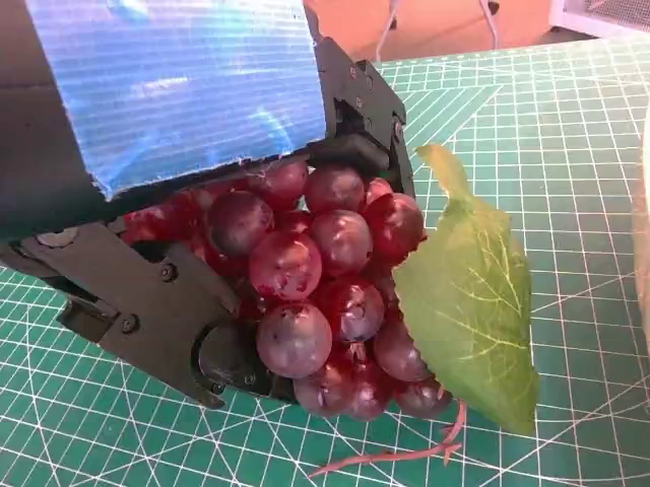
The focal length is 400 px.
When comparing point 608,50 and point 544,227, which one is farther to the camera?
point 608,50

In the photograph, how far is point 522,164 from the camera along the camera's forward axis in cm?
19.4

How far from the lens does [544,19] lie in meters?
2.37

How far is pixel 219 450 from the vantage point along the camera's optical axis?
0.14 metres

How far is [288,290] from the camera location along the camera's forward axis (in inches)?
3.98

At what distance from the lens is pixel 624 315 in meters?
0.14

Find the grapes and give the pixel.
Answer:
(325,294)

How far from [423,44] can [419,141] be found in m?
2.67

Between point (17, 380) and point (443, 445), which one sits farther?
point (17, 380)

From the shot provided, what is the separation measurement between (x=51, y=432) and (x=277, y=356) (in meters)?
0.13

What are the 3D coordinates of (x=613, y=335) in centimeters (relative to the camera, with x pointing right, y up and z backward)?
(9.8, -3.0, -13.2)

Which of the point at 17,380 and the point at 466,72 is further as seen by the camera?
the point at 466,72

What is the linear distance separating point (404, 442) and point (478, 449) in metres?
0.02

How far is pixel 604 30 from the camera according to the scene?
2.07m

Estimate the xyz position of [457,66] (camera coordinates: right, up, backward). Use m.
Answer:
(0.090, 0.120, -0.265)

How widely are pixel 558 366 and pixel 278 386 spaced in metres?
0.09

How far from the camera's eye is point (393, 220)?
0.378ft

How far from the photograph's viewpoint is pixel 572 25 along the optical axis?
2221mm
